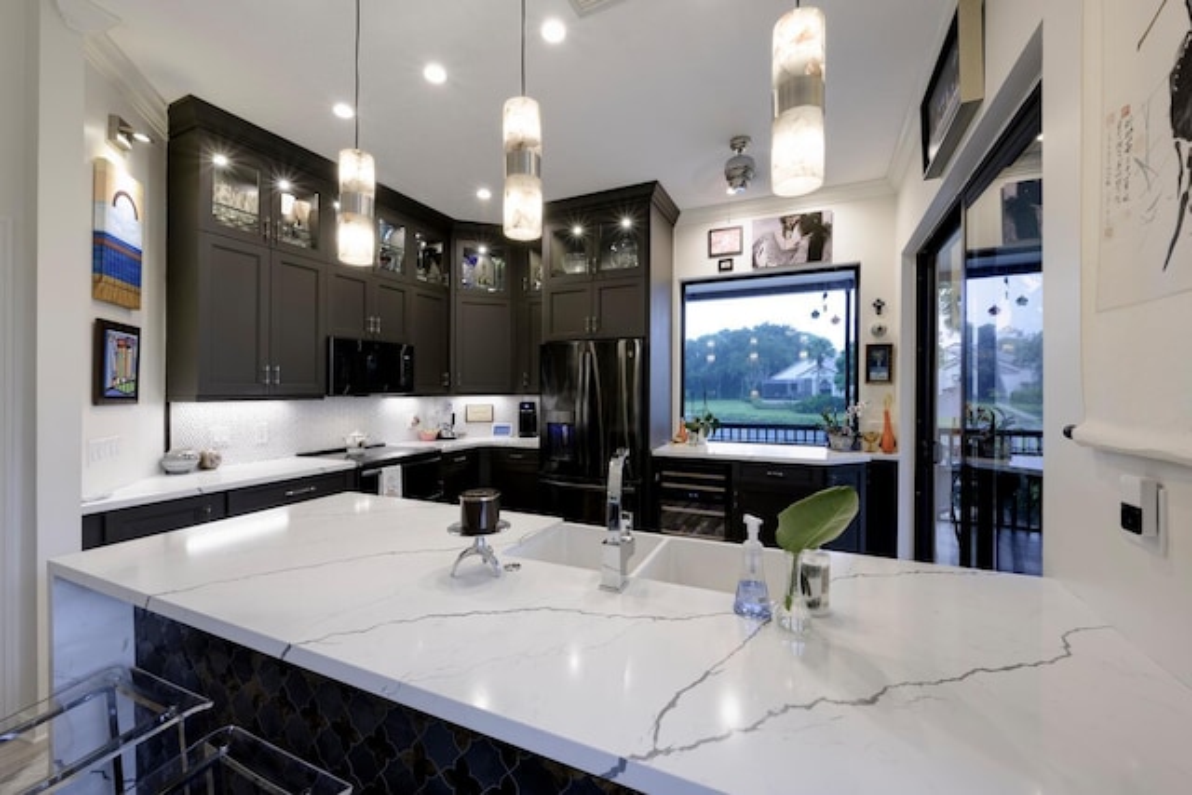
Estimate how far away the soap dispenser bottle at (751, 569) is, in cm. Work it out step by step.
Opposite edges: (752, 514), (752, 619)
Real span ≈ 22.4 cm
Span in the image = 619 - 514 = 105 px
Focal length ≈ 470 px
Depth = focal length × real span / span in the image = 470 × 22.4 / 105 = 100.3 cm
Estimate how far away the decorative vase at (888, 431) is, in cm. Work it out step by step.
Opposite edges: (887, 408), (887, 454)
Real span ≈ 33.6 cm
Span in the image = 454 - 408 = 46 px
Depth = focal length × real span / span in the image = 470 × 33.6 / 46 = 343.3 cm
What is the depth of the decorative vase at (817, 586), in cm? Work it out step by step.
Opposite edges: (816, 549), (816, 614)
Real span ≈ 13.8 cm
Span in the image = 614 - 549 = 65 px
Depth = focal length × real span / span in the image = 470 × 13.8 / 65 = 99.8 cm
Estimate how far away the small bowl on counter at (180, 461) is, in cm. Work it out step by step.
Opposite edges: (159, 461), (200, 461)
Real span ≈ 23.2 cm
Span in the image = 200 - 159 = 41 px
Depth = focal length × real span / span in the image = 470 × 23.2 / 41 = 266.0 cm
